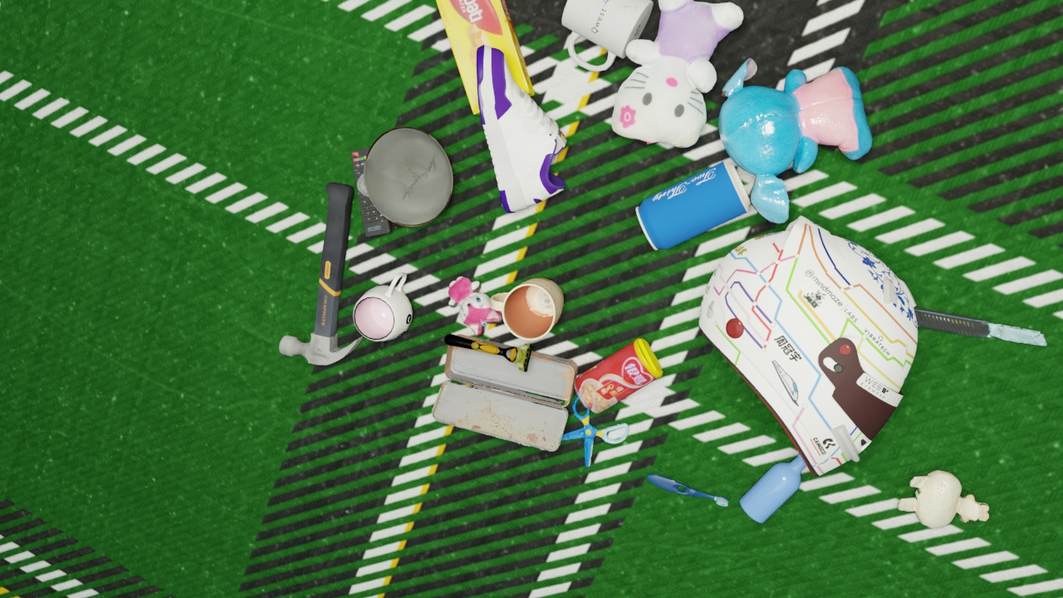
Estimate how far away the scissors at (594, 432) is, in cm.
122.7
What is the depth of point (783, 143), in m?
0.957
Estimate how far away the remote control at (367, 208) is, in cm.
123.1
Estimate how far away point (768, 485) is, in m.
1.123
